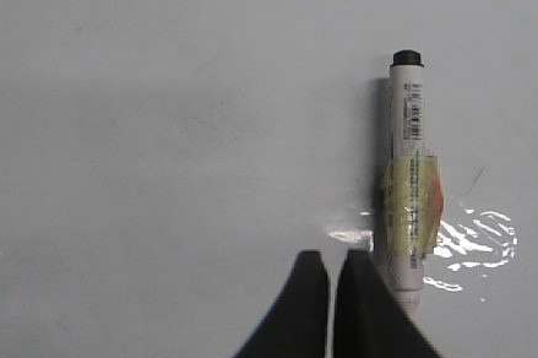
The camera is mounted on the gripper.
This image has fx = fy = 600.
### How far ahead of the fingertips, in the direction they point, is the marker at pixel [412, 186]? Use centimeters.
I'd say 13.8cm.

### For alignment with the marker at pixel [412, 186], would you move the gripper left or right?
I'd say right.

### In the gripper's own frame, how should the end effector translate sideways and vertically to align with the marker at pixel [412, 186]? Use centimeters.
It's 3.6cm right and 4.6cm down in the gripper's frame.

